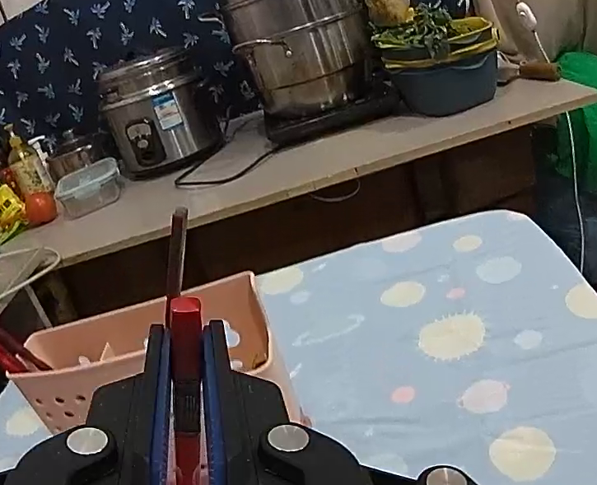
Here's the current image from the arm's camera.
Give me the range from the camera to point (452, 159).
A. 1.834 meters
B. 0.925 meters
B
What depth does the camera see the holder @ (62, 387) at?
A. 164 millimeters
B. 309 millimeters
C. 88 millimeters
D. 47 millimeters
B
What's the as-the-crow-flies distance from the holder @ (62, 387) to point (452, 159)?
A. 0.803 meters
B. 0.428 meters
A
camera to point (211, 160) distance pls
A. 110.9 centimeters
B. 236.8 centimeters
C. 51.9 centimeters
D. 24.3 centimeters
A
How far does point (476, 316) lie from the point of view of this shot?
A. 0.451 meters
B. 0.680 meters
A
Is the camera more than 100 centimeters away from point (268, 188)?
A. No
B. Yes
A
